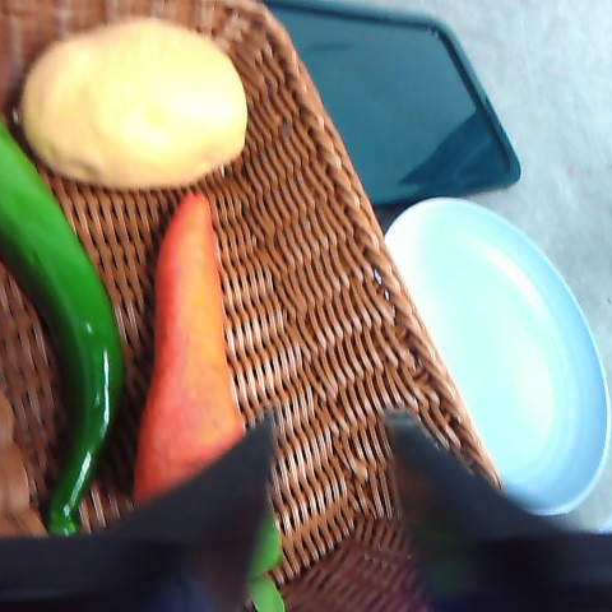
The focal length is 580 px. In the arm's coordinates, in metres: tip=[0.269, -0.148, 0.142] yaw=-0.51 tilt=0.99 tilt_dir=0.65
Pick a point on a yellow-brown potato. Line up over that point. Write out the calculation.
Yellow-brown potato: pixel (133, 105)
Where the gripper would land: (161, 516)
Offset right in the image ≈ -0.051 m
Offset up in the image ≈ 0.136 m
Image right, in the arm's axes = (cos(yaw), sin(yaw)) = (cos(-0.51), sin(-0.51)) = (0.873, -0.488)
Image up, in the arm's axes = (-sin(yaw), cos(yaw)) = (0.488, 0.873)
Move = offset right × image right + offset up × image up = -0.051 × (0.873, -0.488) + 0.136 × (0.488, 0.873) = (0.022, 0.144) m
Goal = tip + move = (0.269, -0.148) + (0.022, 0.144) = (0.291, -0.004) m
Distance to move = √(0.022² + 0.144²) = 0.146 m
Lined up already (within 0.02 m)? 0.146 ≥ 0.02, so no
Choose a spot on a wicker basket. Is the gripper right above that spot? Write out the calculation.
Wicker basket: pixel (330, 347)
Where the gripper would land: (161, 516)
Offset right in the image ≈ 0.066 m
Offset up in the image ≈ 0.081 m
Image right, in the arm's axes = (cos(yaw), sin(yaw)) = (cos(-0.51), sin(-0.51)) = (0.873, -0.488)
Image up, in the arm's axes = (-sin(yaw), cos(yaw)) = (0.488, 0.873)
Move = offset right × image right + offset up × image up = 0.066 × (0.873, -0.488) + 0.081 × (0.488, 0.873) = (0.097, 0.039) m
Goal = tip + move = (0.269, -0.148) + (0.097, 0.039) = (0.366, -0.109) m
Distance to move = √(0.097² + 0.039²) = 0.105 m
Lined up (within 0.02 m)? 0.105 ≥ 0.02, so no
